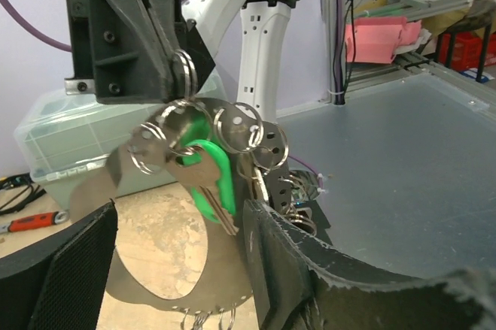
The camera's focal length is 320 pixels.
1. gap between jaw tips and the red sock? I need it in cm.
Can't see any red sock.
2. Please report the distance between the fingertips and the green key. I need it in cm.
2.1
